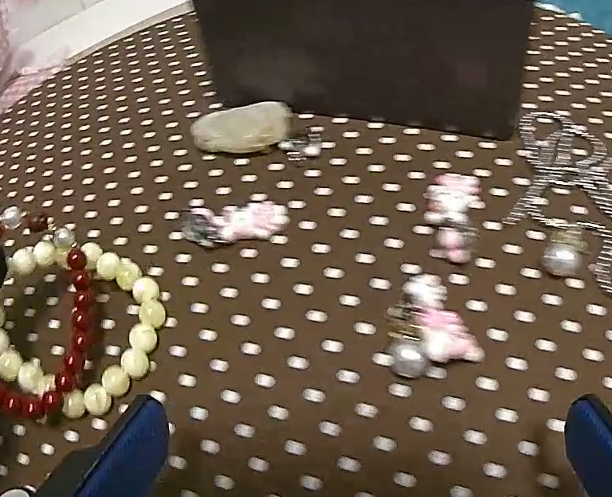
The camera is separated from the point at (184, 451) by 14.0 centimeters.
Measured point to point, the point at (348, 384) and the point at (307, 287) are 3.8 centimeters apart.
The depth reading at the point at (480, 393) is 13.6 centimeters.
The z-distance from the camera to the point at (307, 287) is 16.9 centimeters.
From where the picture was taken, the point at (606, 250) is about 15.6 centimeters away.
